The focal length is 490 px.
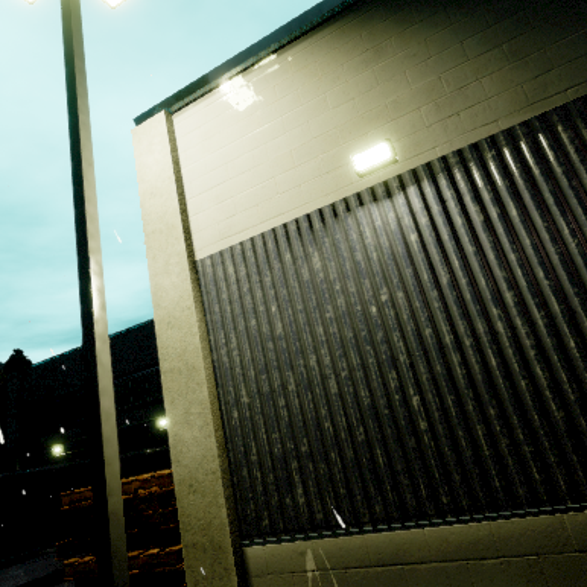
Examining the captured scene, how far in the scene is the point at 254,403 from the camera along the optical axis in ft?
19.4

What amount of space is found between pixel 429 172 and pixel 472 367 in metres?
2.09

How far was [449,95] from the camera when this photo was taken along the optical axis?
543 centimetres

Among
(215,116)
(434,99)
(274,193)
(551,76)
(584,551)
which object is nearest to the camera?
(584,551)

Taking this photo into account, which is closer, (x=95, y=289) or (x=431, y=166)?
(x=95, y=289)

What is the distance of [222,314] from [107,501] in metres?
2.72

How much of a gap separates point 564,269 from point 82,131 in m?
5.12

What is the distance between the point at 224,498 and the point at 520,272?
13.0 ft

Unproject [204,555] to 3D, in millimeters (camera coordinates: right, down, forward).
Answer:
(-1031, 2923, 5695)

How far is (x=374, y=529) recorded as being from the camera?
5.08 meters

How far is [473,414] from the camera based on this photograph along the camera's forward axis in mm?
4895

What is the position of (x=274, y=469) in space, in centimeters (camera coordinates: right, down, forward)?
(-24, 195, 569)

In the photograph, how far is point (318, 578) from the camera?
209 inches

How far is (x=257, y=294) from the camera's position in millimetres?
6132

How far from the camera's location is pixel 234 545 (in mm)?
5625

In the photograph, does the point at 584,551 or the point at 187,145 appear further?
the point at 187,145

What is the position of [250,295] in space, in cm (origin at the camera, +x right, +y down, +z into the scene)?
(-57, 1, 618)

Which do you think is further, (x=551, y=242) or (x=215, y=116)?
(x=215, y=116)

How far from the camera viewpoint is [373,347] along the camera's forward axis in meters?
5.40

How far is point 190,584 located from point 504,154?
5.79 metres

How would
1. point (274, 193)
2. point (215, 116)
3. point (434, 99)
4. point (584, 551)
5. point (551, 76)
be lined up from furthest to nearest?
point (215, 116) → point (274, 193) → point (434, 99) → point (551, 76) → point (584, 551)

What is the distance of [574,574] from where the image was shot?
4.42 meters

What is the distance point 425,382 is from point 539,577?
176 centimetres
